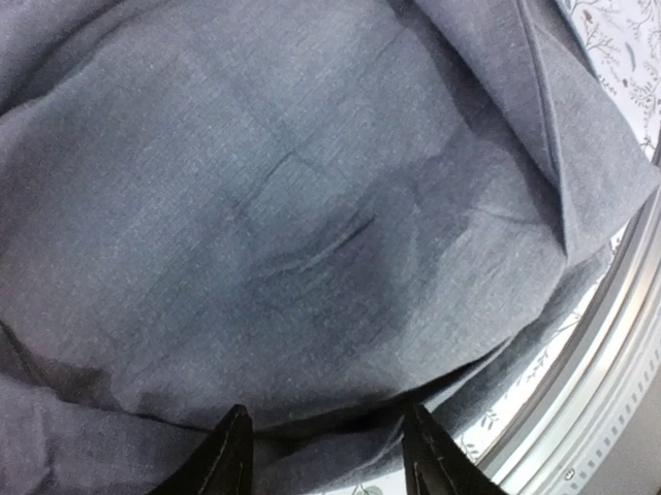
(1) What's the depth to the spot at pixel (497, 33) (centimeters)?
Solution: 9.3 cm
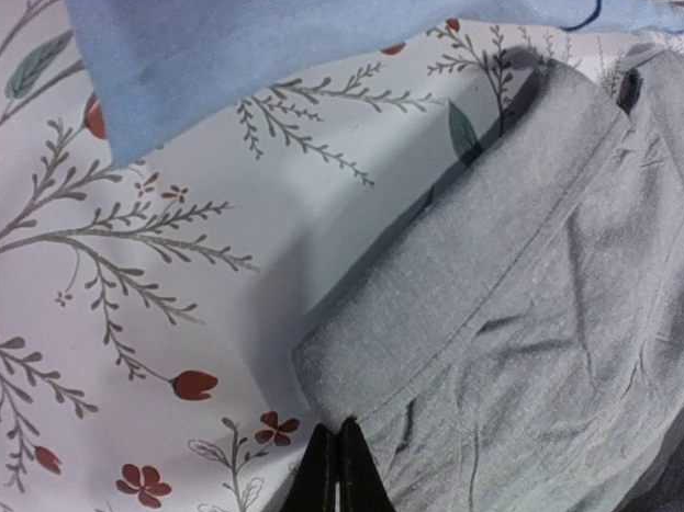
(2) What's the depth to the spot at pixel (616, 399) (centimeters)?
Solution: 12.7 cm
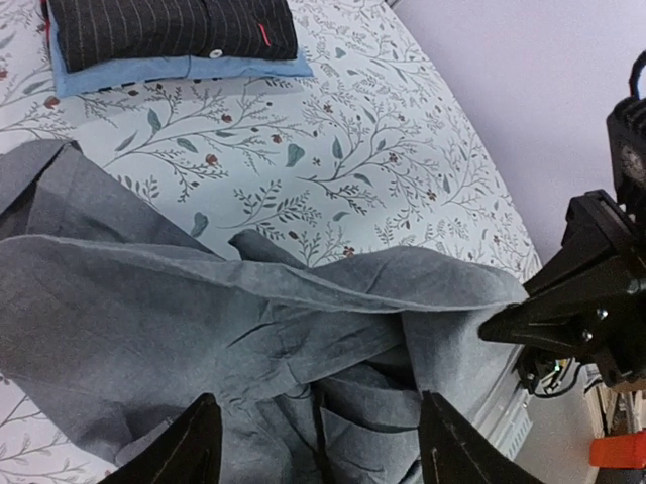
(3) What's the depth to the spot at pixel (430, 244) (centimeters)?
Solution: 41.5 cm
